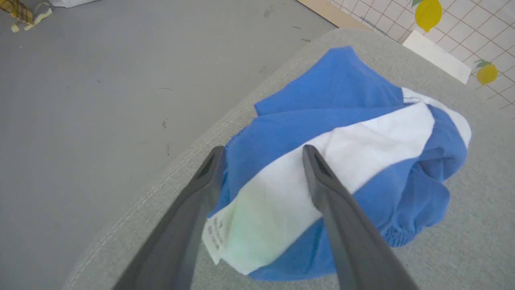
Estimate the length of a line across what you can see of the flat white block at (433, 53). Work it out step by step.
True size ≈ 22.2 cm
Endpoints: (408, 37), (469, 75)
Size in pixels = sqrt((469 - 408)^2 + (75 - 37)^2) = 72 px
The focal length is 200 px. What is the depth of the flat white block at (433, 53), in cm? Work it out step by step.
Distance = focal length * true size / size in pixels = 200 * 22.2 / 72 = 61.7 cm
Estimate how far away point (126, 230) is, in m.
0.18
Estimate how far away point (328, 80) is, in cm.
16.4
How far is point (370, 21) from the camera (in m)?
0.71
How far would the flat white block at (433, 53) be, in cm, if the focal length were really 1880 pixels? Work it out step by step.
Distance = focal length * true size / size in pixels = 1880 * 22.2 / 72 = 579.7 cm
